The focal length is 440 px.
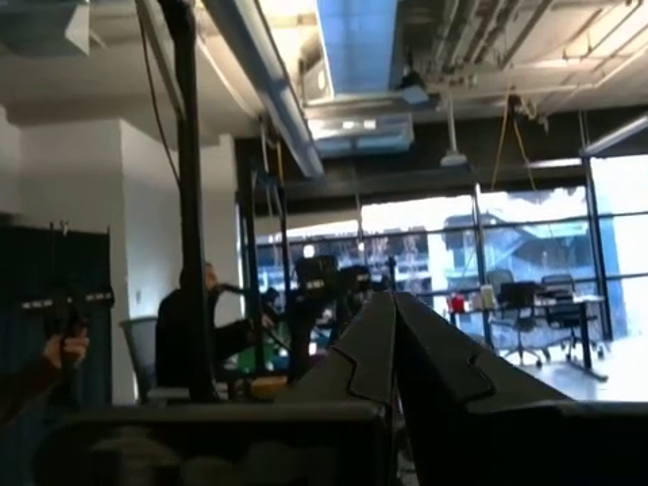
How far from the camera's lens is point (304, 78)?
12.383 feet

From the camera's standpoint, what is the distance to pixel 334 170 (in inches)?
212.33

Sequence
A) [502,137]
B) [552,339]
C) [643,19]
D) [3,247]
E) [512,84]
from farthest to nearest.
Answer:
[502,137], [552,339], [512,84], [643,19], [3,247]

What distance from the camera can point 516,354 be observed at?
15.398 ft

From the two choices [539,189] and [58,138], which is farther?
[539,189]

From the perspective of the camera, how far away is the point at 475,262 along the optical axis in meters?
5.010

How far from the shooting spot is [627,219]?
4.780 m

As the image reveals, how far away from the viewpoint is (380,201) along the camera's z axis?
5271 mm

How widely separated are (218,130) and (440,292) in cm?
311.8

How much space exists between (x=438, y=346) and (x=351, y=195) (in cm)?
530.8

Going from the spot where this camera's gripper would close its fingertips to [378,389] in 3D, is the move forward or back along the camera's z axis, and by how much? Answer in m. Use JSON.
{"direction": "back", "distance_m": 0.046}

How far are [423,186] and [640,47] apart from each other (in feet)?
8.163

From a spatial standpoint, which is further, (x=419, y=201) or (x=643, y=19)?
(x=419, y=201)

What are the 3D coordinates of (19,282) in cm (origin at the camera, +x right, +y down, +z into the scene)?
(-196.4, 25.8, 299.5)

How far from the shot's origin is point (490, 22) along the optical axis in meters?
3.165

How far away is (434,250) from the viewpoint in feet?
16.712

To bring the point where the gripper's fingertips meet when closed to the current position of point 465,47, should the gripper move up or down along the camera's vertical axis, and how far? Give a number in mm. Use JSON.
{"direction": "up", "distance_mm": 1608}

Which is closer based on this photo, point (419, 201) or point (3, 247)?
point (3, 247)

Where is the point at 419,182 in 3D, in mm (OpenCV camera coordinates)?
(1152, -723, 5215)

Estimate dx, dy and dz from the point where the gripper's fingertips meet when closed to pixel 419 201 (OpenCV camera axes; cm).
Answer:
(112.5, -51.0, 507.5)

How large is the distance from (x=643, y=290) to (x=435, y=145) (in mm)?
2918

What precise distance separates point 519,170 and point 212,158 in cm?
355.5

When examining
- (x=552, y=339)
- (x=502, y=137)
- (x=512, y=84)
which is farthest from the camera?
(x=502, y=137)

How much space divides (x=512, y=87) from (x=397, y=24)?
1.972 metres

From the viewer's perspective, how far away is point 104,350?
12.481 feet

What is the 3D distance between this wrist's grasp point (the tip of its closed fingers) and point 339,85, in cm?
363.2

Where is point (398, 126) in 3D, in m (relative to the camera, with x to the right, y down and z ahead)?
(0.821, -1.269, 4.720)
